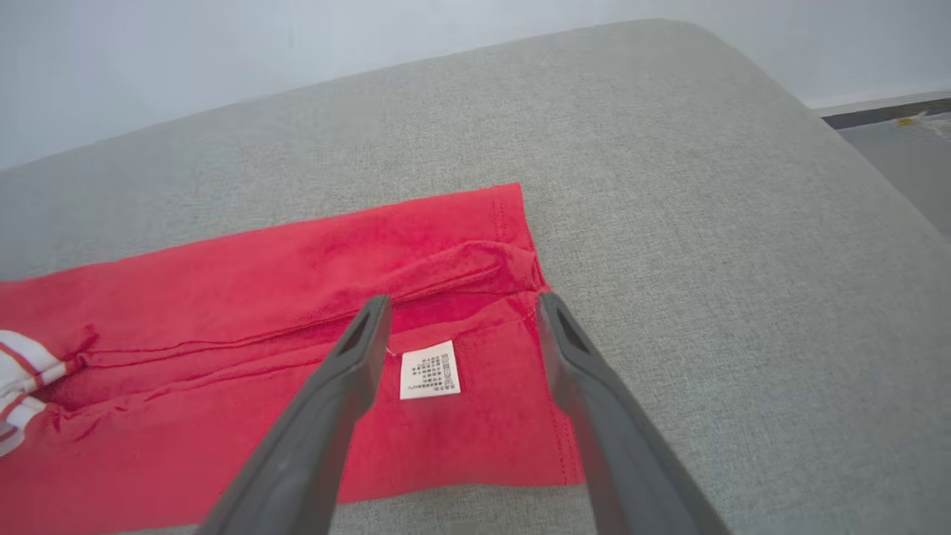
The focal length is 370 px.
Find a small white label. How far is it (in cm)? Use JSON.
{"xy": [430, 371], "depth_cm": 17.4}
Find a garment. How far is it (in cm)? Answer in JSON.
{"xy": [259, 312], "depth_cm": 21.1}
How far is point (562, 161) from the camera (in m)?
0.25
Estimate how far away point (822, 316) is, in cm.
18.1
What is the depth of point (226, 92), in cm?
51.9
